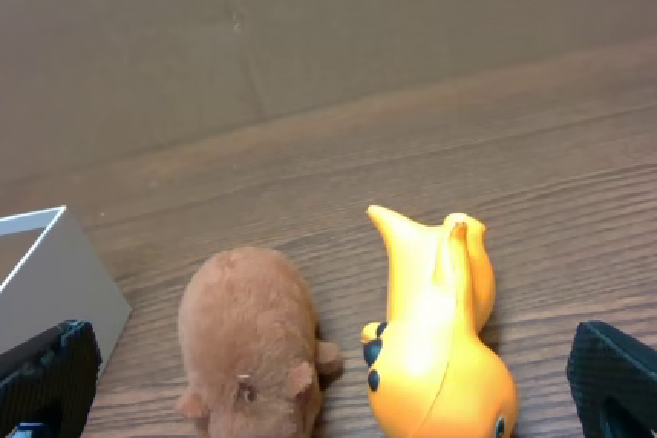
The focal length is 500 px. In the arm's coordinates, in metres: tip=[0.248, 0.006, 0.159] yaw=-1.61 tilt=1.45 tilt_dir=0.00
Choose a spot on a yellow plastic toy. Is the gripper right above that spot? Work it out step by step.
Yellow plastic toy: pixel (441, 385)
Going straight down, the gripper lands: below the picture
Error right in the picture: about 0.021 m
Error up in the picture: about 0.066 m
Picture right, in the arm's axes = (cos(yaw), sin(yaw)) = (cos(-1.61), sin(-1.61)) = (-0.039, -0.999)
Picture up, in the arm's axes = (-sin(yaw), cos(yaw)) = (0.999, -0.039)
Move = error right * picture right + error up * picture up = 0.021 * (-0.039, -0.999) + 0.066 * (0.999, -0.039) = (0.065, -0.024) m
New position = tip + move = (0.248, 0.006) + (0.065, -0.024) = (0.313, -0.018) m
Length of the move = sqrt(0.065^2 + (-0.024)^2) = 0.069 m
Lined up (within 0.02 m)? 0.069 >= 0.02, so no
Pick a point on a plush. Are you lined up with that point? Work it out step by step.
Plush: pixel (254, 353)
Going straight down, the gripper lands: below the picture
Error right in the picture: about -0.061 m
Error up in the picture: about 0.089 m
Picture right, in the arm's axes = (cos(yaw), sin(yaw)) = (cos(-1.61), sin(-1.61)) = (-0.039, -0.999)
Picture up, in the arm's axes = (-sin(yaw), cos(yaw)) = (0.999, -0.039)
Move = error right * picture right + error up * picture up = -0.061 * (-0.039, -0.999) + 0.089 * (0.999, -0.039) = (0.091, 0.057) m
New position = tip + move = (0.248, 0.006) + (0.091, 0.057) = (0.339, 0.063) m
Length of the move = sqrt(0.091^2 + 0.057^2) = 0.107 m
Lined up (within 0.02 m)? 0.107 >= 0.02, so no
